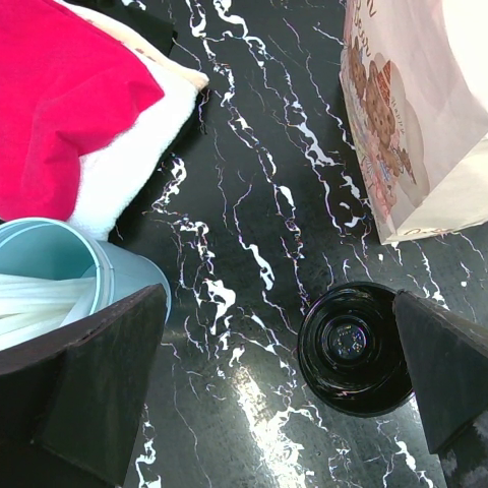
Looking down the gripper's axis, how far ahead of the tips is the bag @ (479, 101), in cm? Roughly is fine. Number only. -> 8
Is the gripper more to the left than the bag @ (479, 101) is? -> yes
